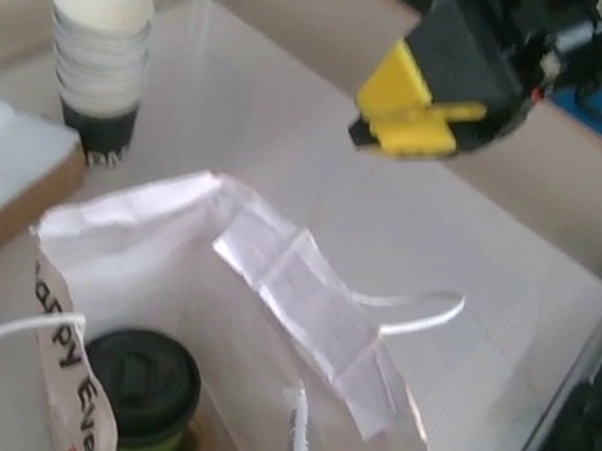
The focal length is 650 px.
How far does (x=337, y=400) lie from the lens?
374mm

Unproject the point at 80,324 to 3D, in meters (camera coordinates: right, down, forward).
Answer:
(-0.103, 0.046, 0.298)

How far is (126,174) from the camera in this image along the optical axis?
712 millimetres

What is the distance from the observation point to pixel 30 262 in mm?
608

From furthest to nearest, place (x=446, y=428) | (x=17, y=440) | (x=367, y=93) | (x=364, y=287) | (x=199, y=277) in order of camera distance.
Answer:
(x=364, y=287), (x=446, y=428), (x=17, y=440), (x=199, y=277), (x=367, y=93)

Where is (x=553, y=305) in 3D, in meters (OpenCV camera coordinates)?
(0.290, 0.093, 0.755)

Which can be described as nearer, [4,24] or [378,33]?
[4,24]

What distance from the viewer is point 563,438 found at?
1.943 feet

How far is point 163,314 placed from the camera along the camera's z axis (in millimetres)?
469

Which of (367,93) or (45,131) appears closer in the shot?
(367,93)

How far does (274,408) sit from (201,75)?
53.8 cm

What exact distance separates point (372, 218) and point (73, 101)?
352 millimetres

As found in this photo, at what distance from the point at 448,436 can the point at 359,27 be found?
558 mm

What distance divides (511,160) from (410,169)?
0.444 ft

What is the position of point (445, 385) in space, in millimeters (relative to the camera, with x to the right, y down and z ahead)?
(143, 159, 645)

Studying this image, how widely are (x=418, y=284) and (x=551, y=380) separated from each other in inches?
6.70

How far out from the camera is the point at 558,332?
730 millimetres

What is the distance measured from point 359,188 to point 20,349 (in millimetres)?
427

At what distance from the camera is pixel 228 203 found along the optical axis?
0.389 m

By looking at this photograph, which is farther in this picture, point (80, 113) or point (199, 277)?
point (80, 113)

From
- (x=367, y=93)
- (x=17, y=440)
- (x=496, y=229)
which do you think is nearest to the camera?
(x=367, y=93)

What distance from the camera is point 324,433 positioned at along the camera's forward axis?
15.47 inches

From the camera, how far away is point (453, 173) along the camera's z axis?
2.845 ft
